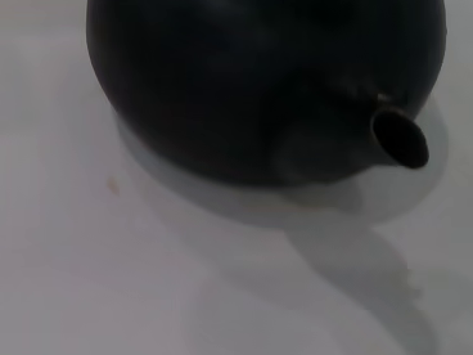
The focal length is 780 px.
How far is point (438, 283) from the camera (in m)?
0.268
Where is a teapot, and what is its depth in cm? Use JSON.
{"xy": [267, 16], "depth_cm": 23.7}
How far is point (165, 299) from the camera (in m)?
0.253
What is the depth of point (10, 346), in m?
0.236
